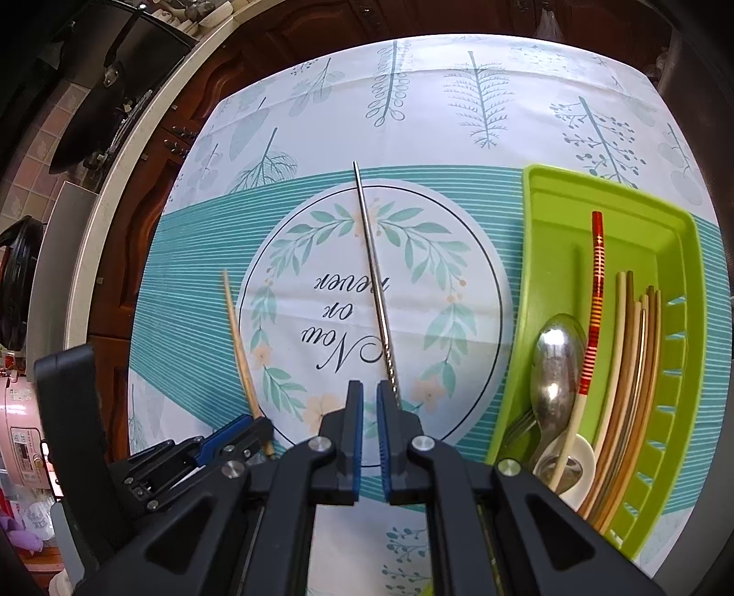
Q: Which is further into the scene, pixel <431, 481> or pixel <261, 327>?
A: pixel <261, 327>
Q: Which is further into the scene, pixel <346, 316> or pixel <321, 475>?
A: pixel <346, 316>
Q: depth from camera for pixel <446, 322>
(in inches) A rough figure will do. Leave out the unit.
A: 6
